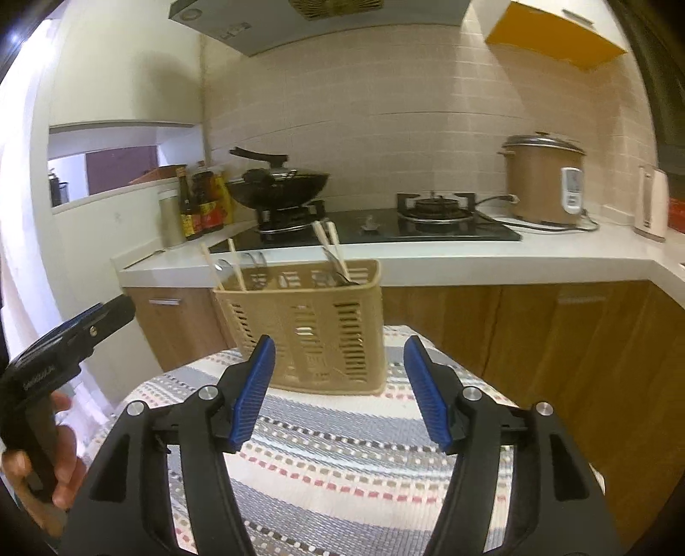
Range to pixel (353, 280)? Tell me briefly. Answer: Roughly 30.2 cm.
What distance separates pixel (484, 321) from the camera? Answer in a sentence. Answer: The camera is 43.7 cm from pixel (484, 321).
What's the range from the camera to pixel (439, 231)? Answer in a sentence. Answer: It's 51.9 cm away.
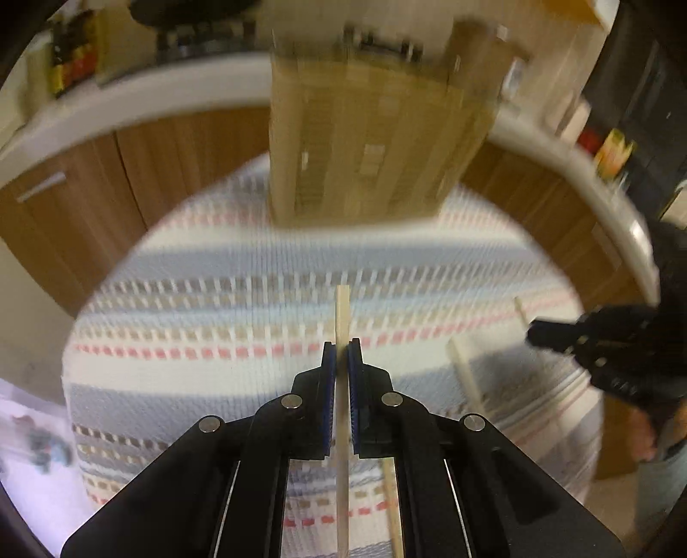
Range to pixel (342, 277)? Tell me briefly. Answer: Roughly 22.0 cm.
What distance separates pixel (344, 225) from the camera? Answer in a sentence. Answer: The camera is 24.5 cm from pixel (344, 225).
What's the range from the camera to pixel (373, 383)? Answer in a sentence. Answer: It's 9.2 cm away.
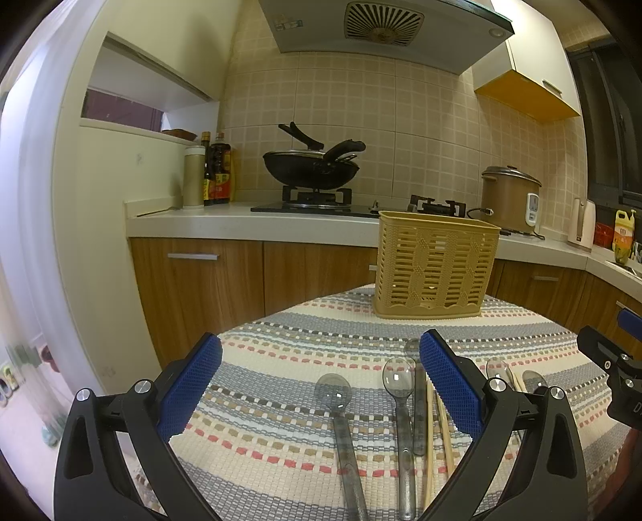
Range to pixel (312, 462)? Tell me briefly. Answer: Roughly 14.0 cm.
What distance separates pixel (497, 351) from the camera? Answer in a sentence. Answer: The camera is 25.0 cm from pixel (497, 351).
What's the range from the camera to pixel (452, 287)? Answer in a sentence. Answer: It's 32.3 cm away.
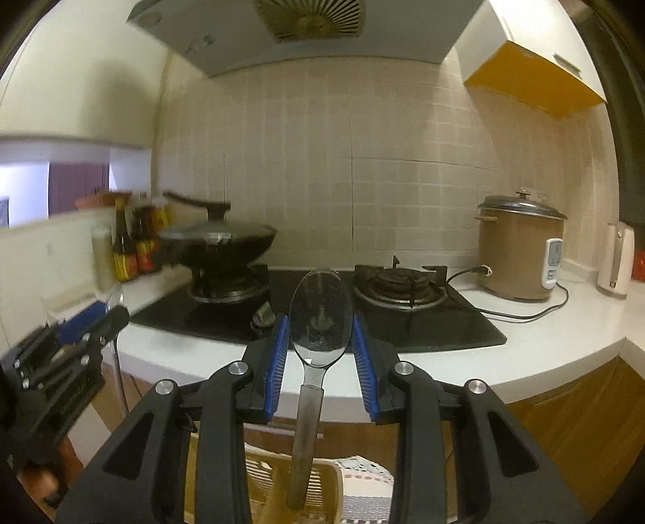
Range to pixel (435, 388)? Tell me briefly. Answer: Roughly 6.7 cm.
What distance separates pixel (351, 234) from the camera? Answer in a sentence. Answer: The camera is 81.6 cm from pixel (351, 234).
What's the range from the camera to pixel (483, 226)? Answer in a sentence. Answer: It's 55.2 cm away.
